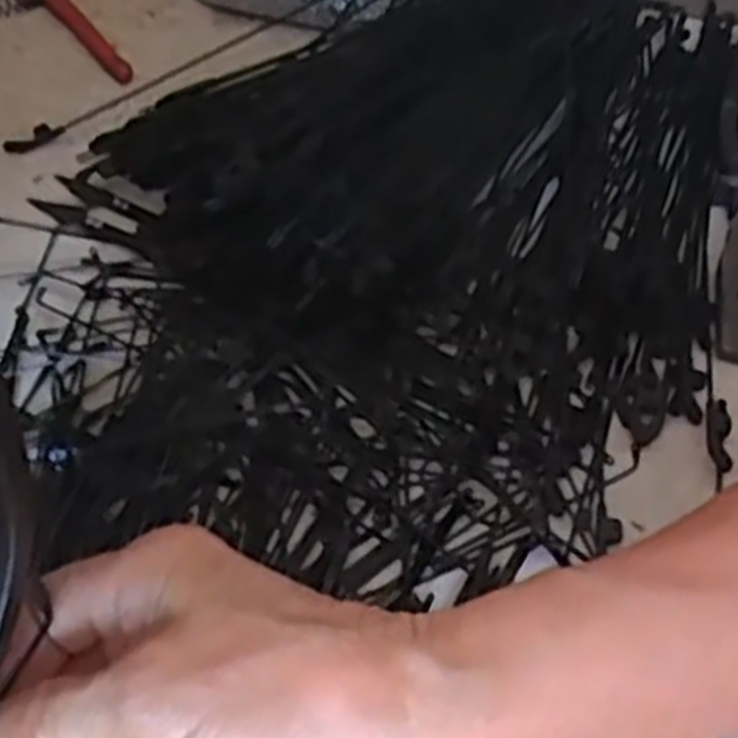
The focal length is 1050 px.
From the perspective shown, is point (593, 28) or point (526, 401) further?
point (593, 28)

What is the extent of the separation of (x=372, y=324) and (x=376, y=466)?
0.198 ft

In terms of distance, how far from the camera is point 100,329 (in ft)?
1.403

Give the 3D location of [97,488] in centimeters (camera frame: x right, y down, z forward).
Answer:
(-9.1, 4.0, 37.5)

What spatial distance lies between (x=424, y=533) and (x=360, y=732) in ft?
0.437

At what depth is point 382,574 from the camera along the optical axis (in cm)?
35.5

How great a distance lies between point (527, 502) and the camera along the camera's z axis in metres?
0.363

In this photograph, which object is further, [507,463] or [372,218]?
[372,218]

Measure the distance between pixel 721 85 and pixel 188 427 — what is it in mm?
293

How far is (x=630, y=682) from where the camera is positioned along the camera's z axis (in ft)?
0.830

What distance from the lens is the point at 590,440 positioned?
378 mm

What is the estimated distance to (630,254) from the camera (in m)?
0.419

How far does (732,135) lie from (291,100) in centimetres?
19.8

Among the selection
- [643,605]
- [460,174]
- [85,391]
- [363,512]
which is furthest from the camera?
[460,174]

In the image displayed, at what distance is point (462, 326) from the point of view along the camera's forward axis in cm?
40.9

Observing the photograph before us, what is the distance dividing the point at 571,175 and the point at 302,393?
162 millimetres

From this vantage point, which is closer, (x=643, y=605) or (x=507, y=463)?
(x=643, y=605)

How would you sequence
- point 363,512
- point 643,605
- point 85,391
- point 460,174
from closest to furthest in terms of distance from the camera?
point 643,605 → point 363,512 → point 85,391 → point 460,174

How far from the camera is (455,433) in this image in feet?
1.254

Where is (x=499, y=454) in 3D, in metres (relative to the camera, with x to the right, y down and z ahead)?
(0.047, 0.030, 0.376)

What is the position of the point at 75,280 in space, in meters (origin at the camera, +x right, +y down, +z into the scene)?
(-0.120, -0.037, 0.451)

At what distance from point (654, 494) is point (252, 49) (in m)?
0.325

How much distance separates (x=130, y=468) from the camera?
0.379 metres
